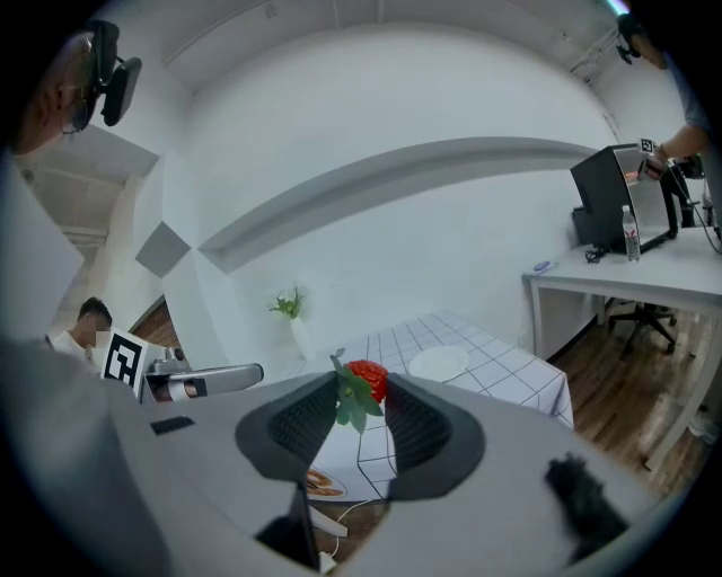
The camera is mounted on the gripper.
How far does the plate near (438, 363) lie from the point of view of this shot?
[A] 26.5 inches [B] 15.5 inches
Answer: B
Is the spot at pixel (468, 295) nearer to the camera than the red strawberry near (370, 376), or the other way round?
[A] the spot at pixel (468, 295) [B] the red strawberry near (370, 376)
Answer: B
Please report the distance between the lens and the spot at pixel (246, 206).
[A] 115.2 inches [B] 250.2 inches [C] 24.4 inches [D] 53.0 inches
Answer: C
Depth to the spot at pixel (249, 269), please.
[A] 6.0 inches [B] 10.5 inches [C] 18.2 inches [D] 31.6 inches
Answer: D
So how far away from us is the spot at pixel (387, 147) in this picture?
[A] 44.4 inches [B] 22.8 inches
Answer: B
what is distance of the spot at pixel (487, 166) to the camera
[A] 27.6 inches [B] 13.9 inches [C] 3.5 inches [D] 7.0 inches
Answer: A
Checking: how far is the spot at pixel (341, 147) from my camera right now?
[A] 23.1 inches [B] 14.0 inches
Answer: A
How distant is the red strawberry near (370, 376) from the plate near (438, 363)?
[A] 14.6 inches [B] 9.1 inches
Answer: A
